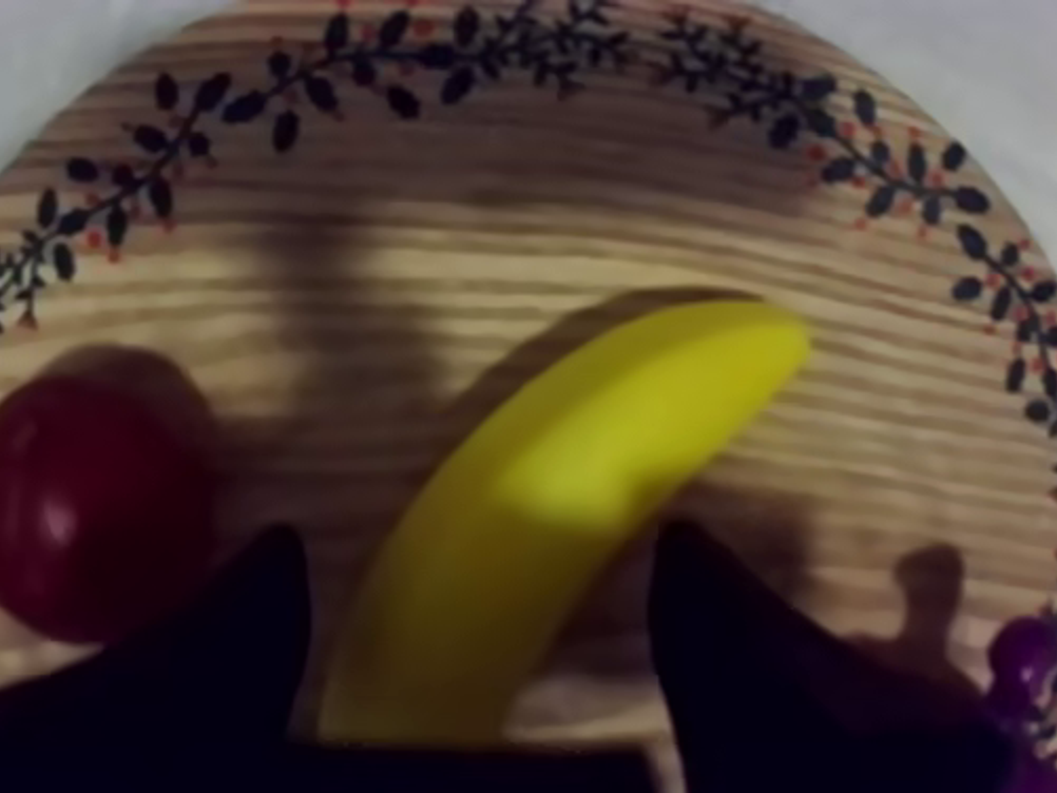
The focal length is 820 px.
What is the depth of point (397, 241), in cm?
14.9
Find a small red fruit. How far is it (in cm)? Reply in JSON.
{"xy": [77, 507], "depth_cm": 11.4}
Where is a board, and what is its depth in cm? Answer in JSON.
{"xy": [412, 230], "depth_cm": 14.9}
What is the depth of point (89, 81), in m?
0.147
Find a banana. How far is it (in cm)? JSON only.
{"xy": [562, 475], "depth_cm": 12.3}
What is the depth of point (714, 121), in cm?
14.6
